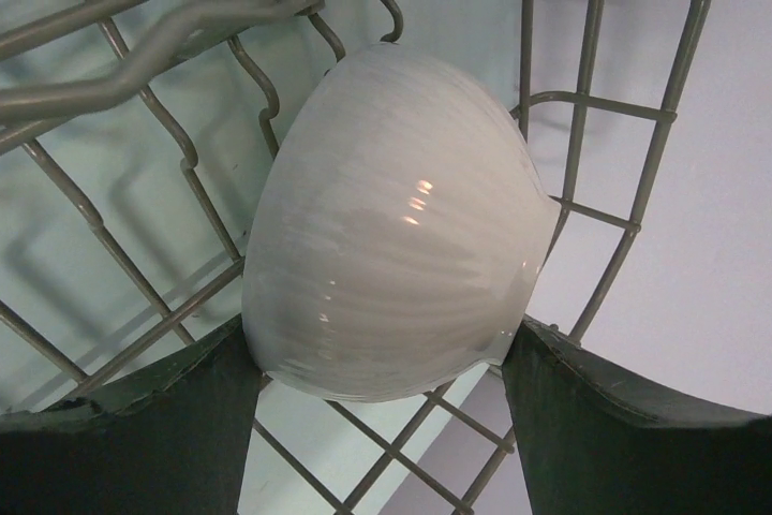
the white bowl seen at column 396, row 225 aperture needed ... 7 centimeters
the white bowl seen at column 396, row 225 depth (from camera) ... 11 centimeters
